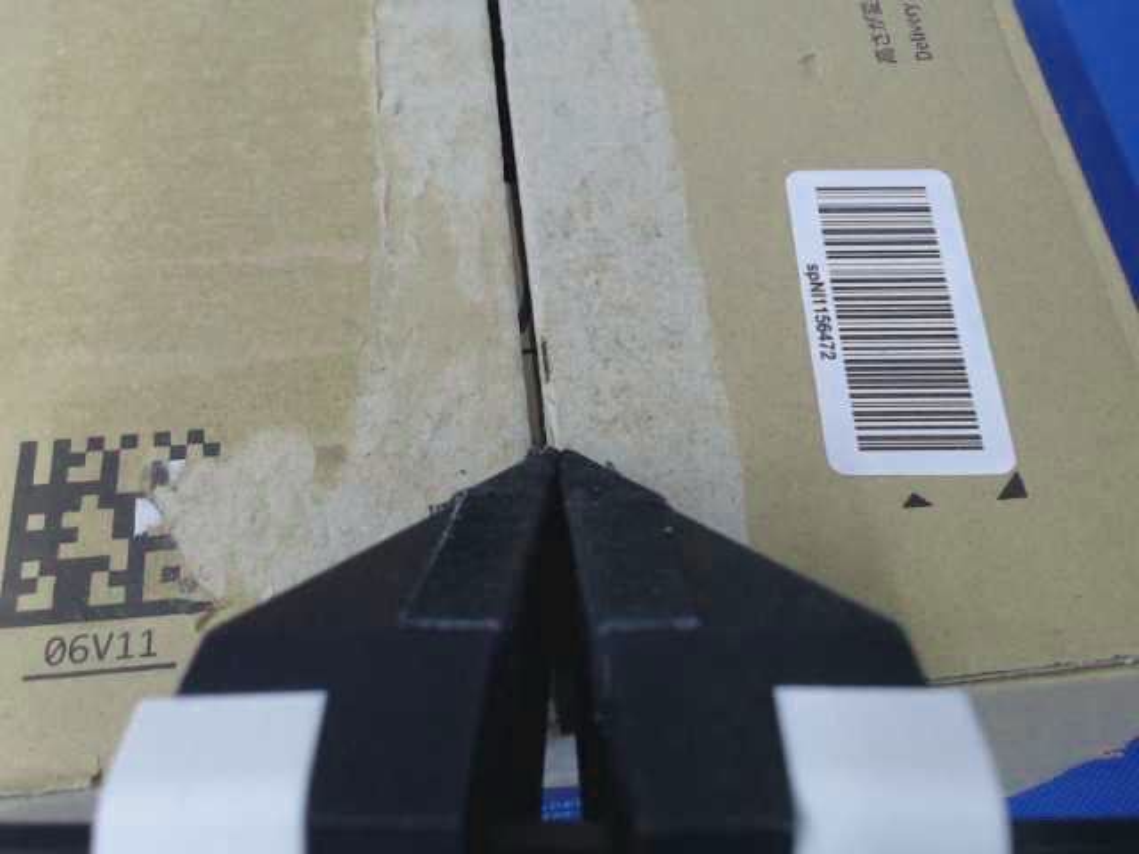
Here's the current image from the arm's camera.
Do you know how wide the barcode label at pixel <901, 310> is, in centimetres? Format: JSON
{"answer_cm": 2.9}
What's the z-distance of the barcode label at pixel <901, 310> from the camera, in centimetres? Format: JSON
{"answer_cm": 18.2}
